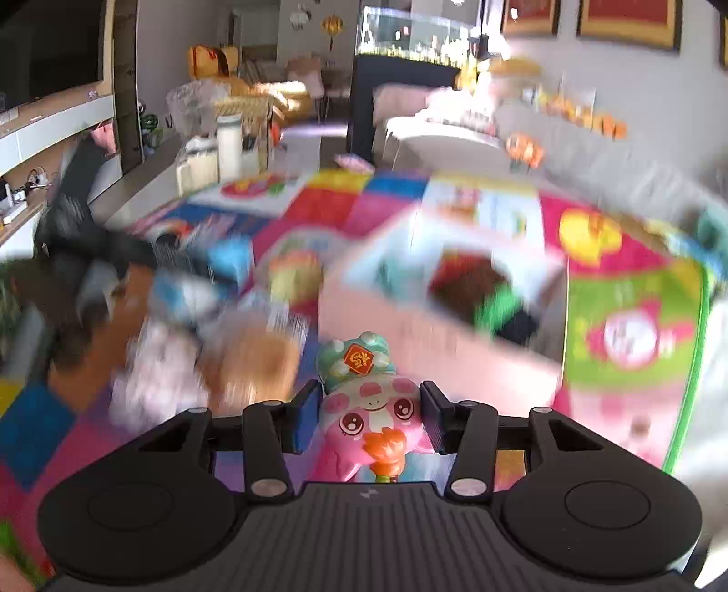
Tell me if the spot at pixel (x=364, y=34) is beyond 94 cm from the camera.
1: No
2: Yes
2
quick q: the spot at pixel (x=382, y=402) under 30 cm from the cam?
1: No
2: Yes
2
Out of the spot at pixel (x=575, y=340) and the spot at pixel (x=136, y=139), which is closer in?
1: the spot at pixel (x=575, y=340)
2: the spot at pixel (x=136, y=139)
1
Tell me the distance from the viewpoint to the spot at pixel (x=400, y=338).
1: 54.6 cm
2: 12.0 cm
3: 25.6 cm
3
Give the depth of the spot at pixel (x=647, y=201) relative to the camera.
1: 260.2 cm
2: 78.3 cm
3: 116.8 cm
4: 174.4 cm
2
